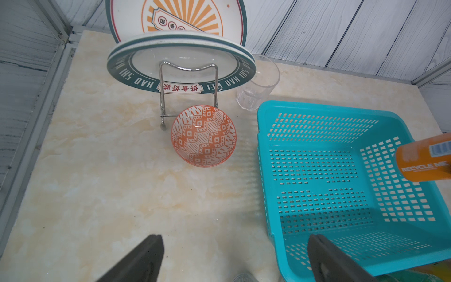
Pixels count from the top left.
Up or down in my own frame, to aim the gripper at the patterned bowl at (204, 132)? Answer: down
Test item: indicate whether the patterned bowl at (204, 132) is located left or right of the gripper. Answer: left
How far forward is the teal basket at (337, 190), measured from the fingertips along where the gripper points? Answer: around 224 mm
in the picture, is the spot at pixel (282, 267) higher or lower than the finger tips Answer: lower
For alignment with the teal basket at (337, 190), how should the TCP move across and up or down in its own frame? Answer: 246 mm right, 157 mm down
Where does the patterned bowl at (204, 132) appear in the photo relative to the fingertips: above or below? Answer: above
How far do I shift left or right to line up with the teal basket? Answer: 246 mm right
